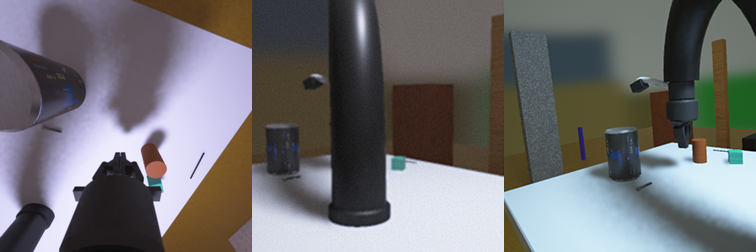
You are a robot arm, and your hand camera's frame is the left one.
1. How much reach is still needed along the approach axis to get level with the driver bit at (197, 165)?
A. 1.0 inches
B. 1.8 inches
B
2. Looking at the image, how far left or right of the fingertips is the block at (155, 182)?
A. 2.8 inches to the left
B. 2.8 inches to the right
B
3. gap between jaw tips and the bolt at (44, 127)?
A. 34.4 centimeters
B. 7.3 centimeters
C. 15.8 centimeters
C
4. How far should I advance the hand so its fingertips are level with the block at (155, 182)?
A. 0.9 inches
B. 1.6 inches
A
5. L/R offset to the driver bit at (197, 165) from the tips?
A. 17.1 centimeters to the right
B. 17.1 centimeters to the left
A
